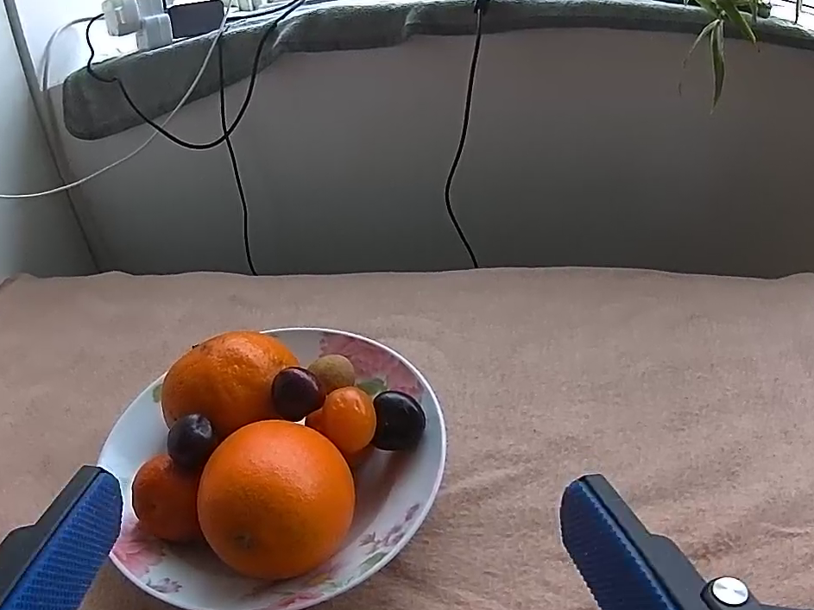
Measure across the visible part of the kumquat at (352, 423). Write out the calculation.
Actual size ≈ 2.8 cm
Opposite edges: (325, 398), (371, 441)
Apparent size = √((371 − 325)² + (441 − 398)²) = 63 px
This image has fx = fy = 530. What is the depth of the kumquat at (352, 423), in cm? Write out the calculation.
Distance = focal length × actual size / apparent size = 530 × 2.8 / 63 = 23.6 cm
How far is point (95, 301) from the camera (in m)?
0.461
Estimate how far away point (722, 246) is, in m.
0.445
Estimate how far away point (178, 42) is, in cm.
49.6
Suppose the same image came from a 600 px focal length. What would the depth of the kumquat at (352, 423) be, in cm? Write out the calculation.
Distance = focal length × actual size / apparent size = 600 × 2.8 / 63 = 26.7 cm
